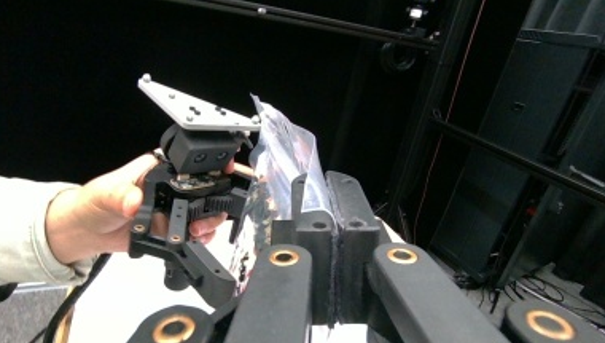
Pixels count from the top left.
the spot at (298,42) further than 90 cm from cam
Yes.
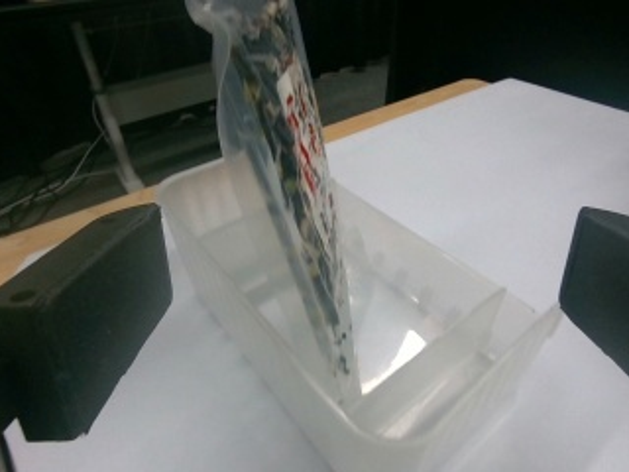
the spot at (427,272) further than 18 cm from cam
Yes.
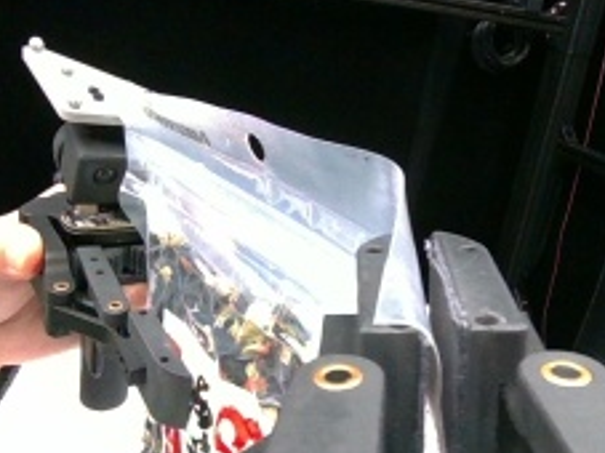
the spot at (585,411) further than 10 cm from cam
No.
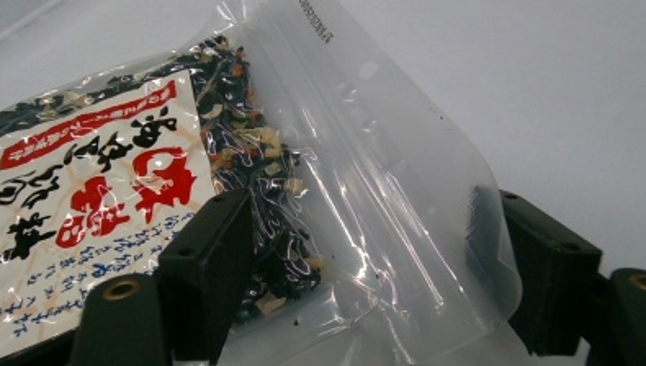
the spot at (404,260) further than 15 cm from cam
No.
